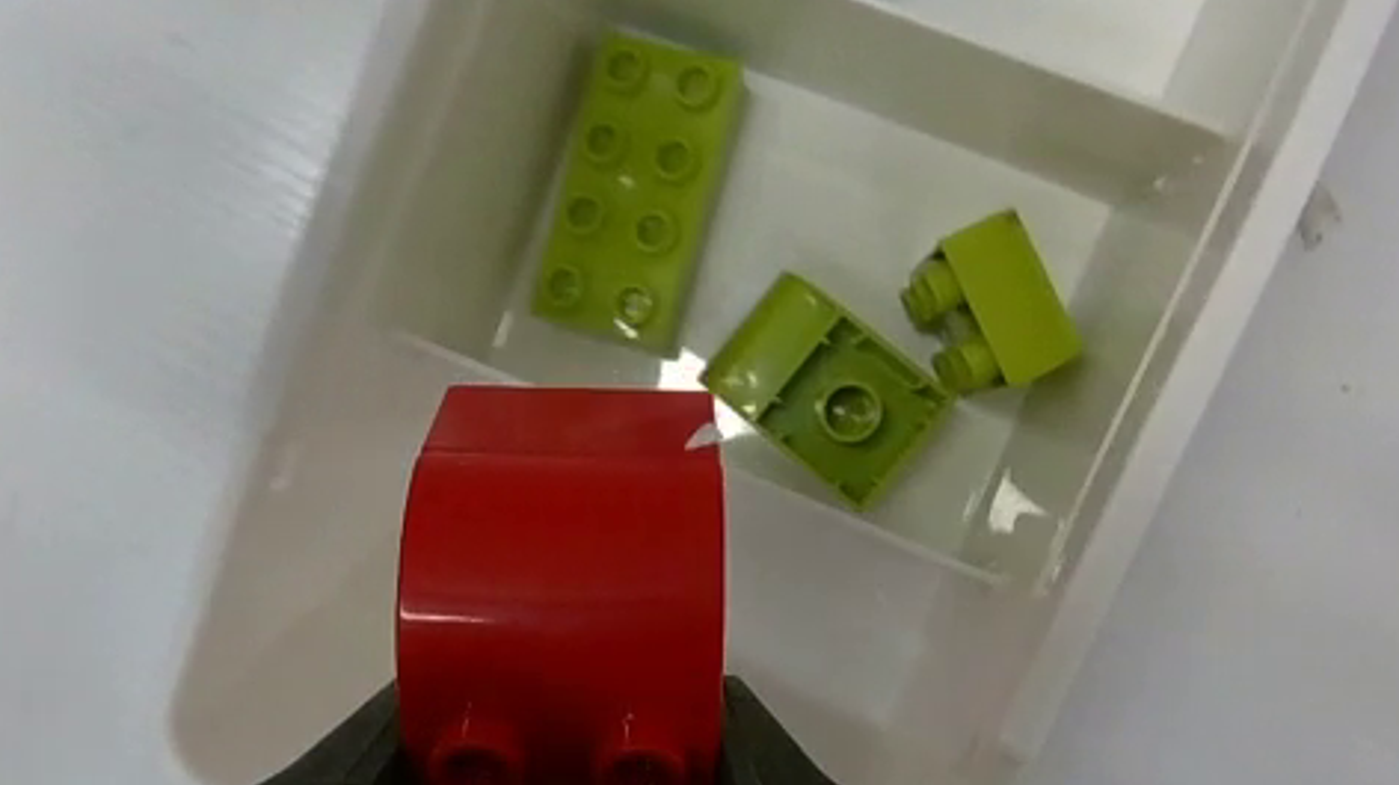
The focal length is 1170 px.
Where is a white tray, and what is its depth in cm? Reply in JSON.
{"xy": [1112, 42], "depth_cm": 25.8}
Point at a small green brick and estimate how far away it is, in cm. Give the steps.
Position in the image: (653, 137)
Edges: (599, 332), (676, 49)
Size in pixels = √((676 - 599)² + (332 - 49)²) = 293 px
Real size ≈ 6.3 cm
Distance from the camera = focal length · real size / size in pixels = 1170 · 6.3 / 293 = 25.2 cm
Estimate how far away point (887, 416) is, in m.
0.251
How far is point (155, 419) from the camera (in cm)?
30.2
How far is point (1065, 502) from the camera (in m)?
0.203
